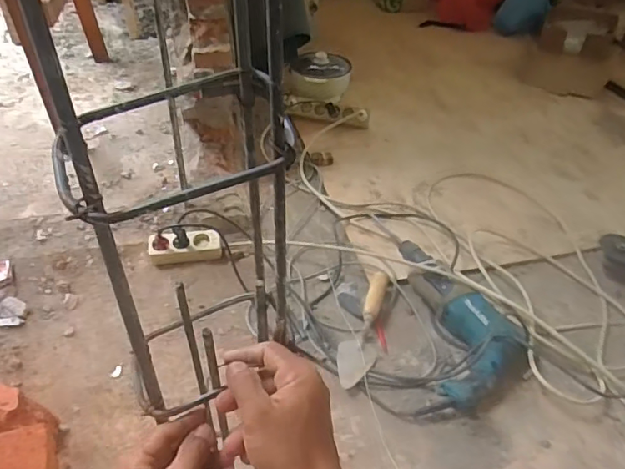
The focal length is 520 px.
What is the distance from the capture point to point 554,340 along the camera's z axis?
0.982 m

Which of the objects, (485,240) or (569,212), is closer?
(485,240)

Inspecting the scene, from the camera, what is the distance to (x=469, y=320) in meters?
0.998

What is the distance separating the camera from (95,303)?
1062 mm

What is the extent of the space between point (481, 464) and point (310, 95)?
1.134 metres

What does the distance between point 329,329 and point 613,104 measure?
1325 mm

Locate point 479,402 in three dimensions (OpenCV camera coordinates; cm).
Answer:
(28.9, 29.1, 90.2)

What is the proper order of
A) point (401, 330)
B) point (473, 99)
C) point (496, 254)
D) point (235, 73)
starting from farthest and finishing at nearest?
point (473, 99) → point (496, 254) → point (401, 330) → point (235, 73)

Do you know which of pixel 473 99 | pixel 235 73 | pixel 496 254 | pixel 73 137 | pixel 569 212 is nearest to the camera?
pixel 73 137

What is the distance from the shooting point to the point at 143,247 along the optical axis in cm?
115.5

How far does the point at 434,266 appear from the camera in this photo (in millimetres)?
1071

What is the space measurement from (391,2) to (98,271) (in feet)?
5.789

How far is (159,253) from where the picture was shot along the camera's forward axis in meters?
1.114

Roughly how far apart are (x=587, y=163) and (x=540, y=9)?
0.977 metres

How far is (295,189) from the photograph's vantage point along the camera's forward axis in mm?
1326

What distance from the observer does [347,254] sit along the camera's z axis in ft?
3.866

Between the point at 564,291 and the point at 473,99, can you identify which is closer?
the point at 564,291

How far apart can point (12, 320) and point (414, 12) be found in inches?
76.01

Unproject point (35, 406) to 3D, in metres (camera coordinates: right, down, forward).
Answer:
(-0.433, 0.269, 0.805)

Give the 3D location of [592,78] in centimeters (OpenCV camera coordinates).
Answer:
(92.1, -51.3, 172.2)

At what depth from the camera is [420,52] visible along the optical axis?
1959 mm

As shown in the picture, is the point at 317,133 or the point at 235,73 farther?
the point at 317,133

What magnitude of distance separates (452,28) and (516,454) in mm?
1757
